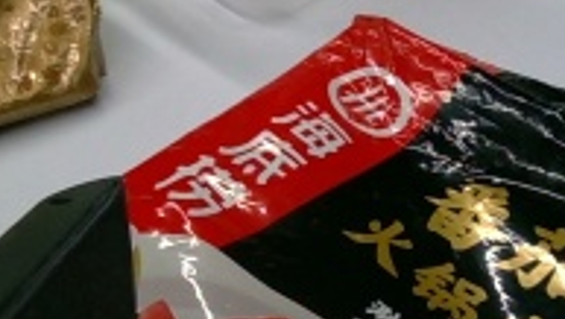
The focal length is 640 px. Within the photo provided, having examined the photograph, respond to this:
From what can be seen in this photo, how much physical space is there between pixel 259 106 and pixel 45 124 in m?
0.09

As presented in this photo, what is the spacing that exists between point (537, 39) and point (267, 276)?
0.577ft

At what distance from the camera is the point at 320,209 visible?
0.533 ft

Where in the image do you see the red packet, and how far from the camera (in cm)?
[405,297], 14.7 cm

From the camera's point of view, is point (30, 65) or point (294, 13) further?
point (294, 13)

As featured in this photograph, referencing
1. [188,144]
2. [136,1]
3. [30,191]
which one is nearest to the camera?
[188,144]

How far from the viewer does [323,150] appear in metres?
0.18

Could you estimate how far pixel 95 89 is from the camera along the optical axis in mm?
231

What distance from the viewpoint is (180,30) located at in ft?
0.88

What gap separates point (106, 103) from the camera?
0.777 ft

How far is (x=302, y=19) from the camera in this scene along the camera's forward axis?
270 millimetres

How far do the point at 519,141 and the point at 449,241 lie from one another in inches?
1.55

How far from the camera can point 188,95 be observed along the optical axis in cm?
23.9

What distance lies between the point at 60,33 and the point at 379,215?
0.14m

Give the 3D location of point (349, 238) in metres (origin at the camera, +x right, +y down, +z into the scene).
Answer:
(0.017, 0.020, 0.157)

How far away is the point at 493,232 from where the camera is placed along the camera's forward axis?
16.3 cm

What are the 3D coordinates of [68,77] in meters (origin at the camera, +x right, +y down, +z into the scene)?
(-0.073, -0.028, 0.225)

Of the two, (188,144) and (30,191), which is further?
(30,191)
